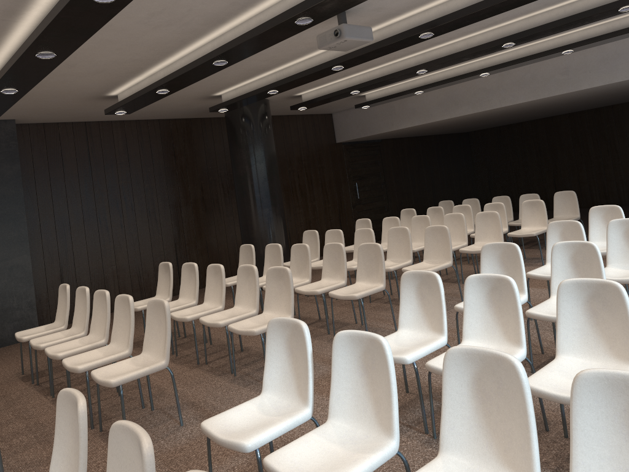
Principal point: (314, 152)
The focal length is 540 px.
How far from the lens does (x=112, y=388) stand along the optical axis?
5.01m

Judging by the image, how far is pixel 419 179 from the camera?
14324mm

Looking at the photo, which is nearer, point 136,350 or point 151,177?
point 136,350

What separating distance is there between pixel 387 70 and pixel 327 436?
234 inches

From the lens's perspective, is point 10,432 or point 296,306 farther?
point 296,306

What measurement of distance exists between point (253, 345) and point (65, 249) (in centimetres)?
422

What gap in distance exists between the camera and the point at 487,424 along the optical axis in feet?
6.87

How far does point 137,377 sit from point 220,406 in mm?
758

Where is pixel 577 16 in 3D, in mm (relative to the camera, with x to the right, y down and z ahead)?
(2755, -1432, 5648)

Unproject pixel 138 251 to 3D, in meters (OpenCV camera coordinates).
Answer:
(-3.00, 1.67, 9.17)

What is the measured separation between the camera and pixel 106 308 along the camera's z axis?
16.8ft

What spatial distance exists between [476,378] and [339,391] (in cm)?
76

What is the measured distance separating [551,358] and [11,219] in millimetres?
7081

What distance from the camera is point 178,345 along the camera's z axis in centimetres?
617

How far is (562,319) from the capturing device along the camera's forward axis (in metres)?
3.04

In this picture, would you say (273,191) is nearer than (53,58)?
No

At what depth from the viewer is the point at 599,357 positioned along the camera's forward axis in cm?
288

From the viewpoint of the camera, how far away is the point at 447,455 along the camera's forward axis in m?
2.15

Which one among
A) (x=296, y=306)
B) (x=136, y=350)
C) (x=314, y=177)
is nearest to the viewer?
(x=136, y=350)

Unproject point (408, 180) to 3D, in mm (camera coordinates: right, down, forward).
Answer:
(2458, 718, 14034)

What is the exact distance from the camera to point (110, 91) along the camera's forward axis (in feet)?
22.6

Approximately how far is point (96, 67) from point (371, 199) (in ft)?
28.1

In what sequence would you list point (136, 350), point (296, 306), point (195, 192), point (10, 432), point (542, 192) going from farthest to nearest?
1. point (542, 192)
2. point (195, 192)
3. point (296, 306)
4. point (136, 350)
5. point (10, 432)
